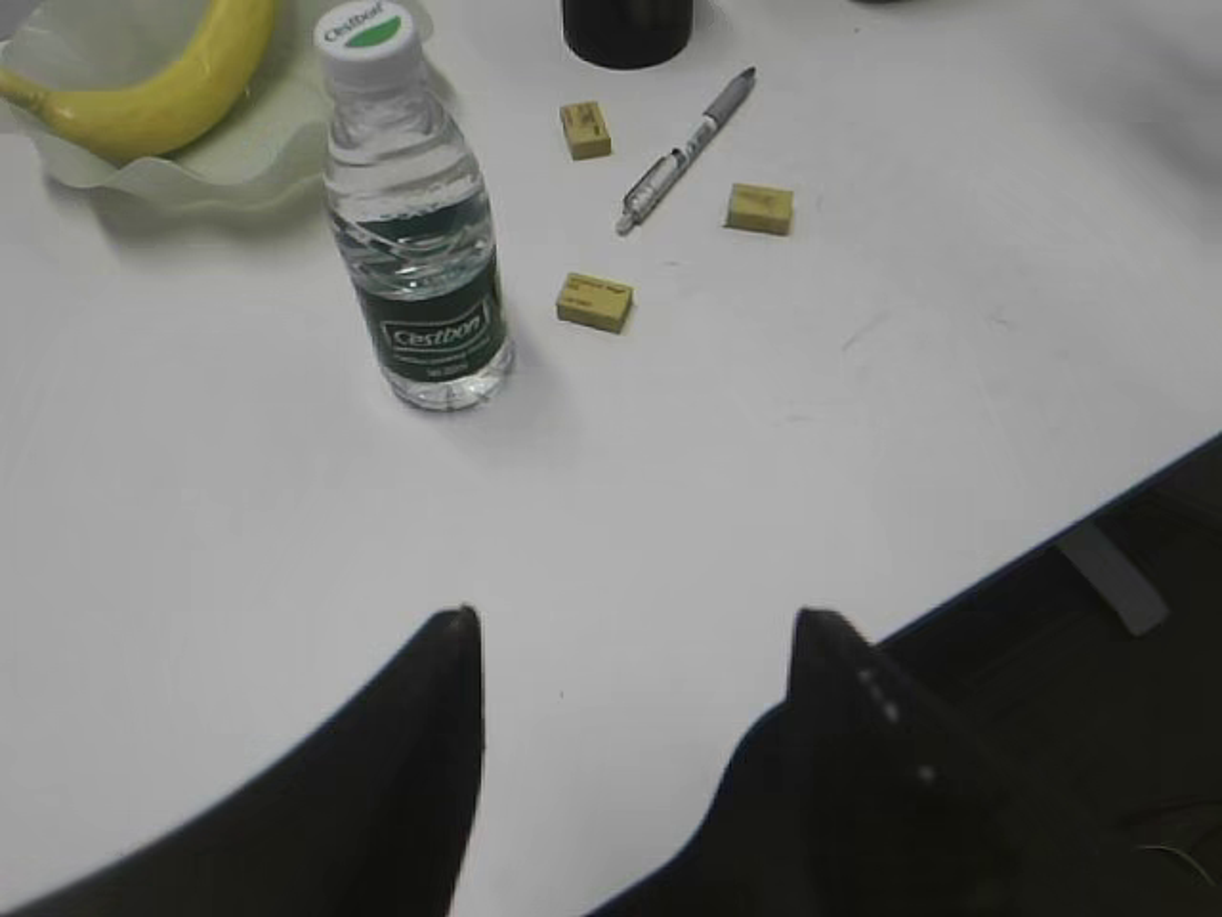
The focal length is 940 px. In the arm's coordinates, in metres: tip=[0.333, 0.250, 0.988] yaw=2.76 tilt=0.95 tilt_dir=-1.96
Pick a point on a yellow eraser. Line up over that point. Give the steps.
Yellow eraser: pixel (592, 300)
Where the gripper would land: (614, 909)
Offset right in the picture ≈ -0.011 m
Offset up in the picture ≈ 0.251 m
Picture right, in the arm's axes = (cos(yaw), sin(yaw)) = (cos(2.76), sin(2.76)) = (-0.928, 0.372)
Picture up, in the arm's axes = (-sin(yaw), cos(yaw)) = (-0.372, -0.928)
Move = offset right × picture right + offset up × picture up = -0.011 × (-0.928, 0.372) + 0.251 × (-0.372, -0.928) = (-0.083, -0.237) m
Target = tip + move = (0.333, 0.250) + (-0.083, -0.237) = (0.250, 0.013) m
Distance to move = √((-0.083)² + (-0.237)²) = 0.251 m
Lined up before moving (within 0.02 m)? 0.251 ≥ 0.02, so no
